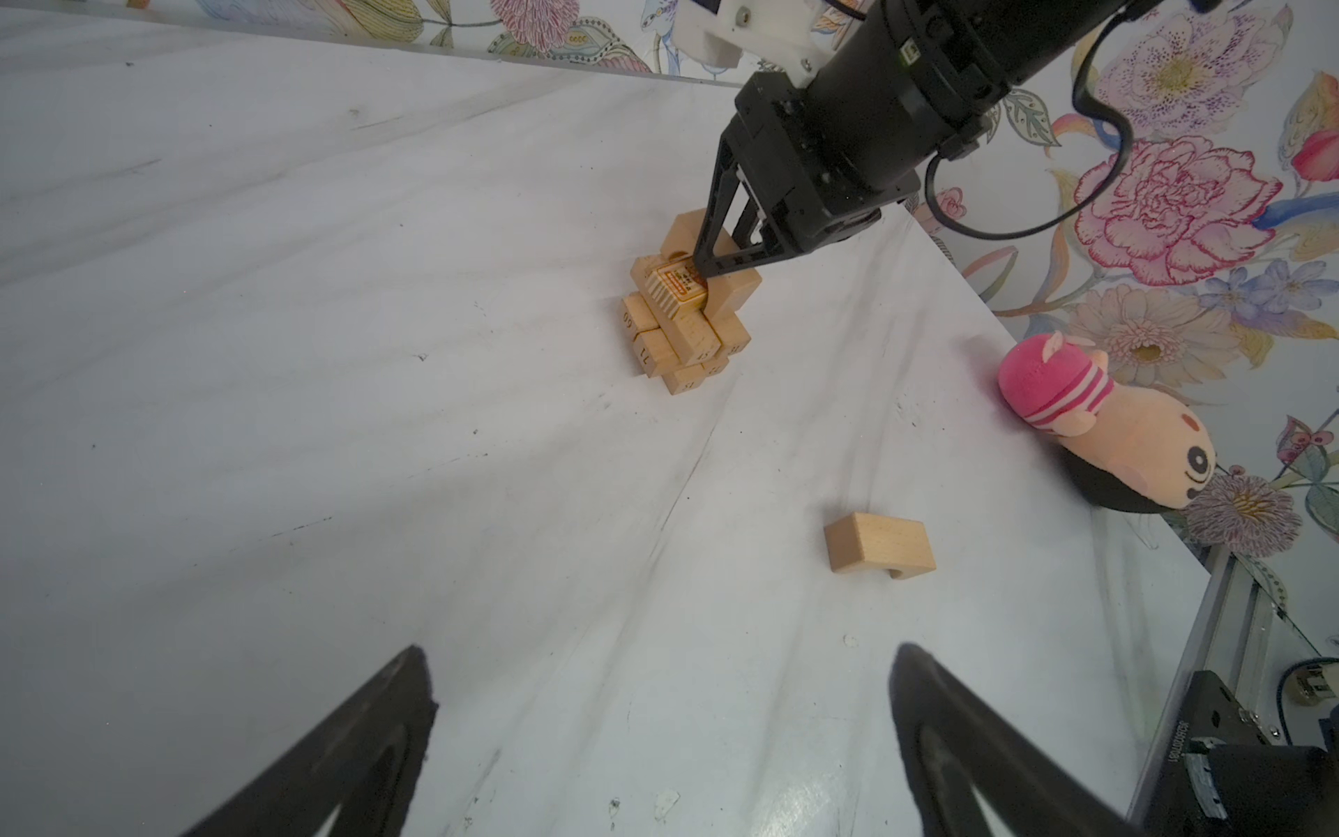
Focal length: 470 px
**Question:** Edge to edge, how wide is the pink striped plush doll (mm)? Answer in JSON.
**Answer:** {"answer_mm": 72}

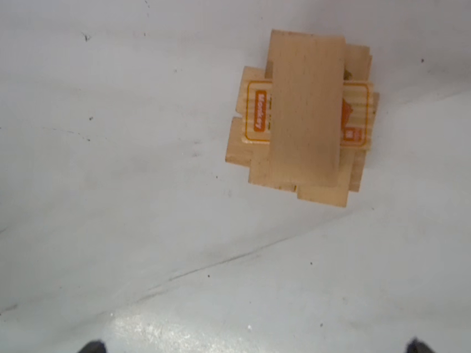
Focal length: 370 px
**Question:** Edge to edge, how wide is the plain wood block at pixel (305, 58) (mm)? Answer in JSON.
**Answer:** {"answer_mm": 29}

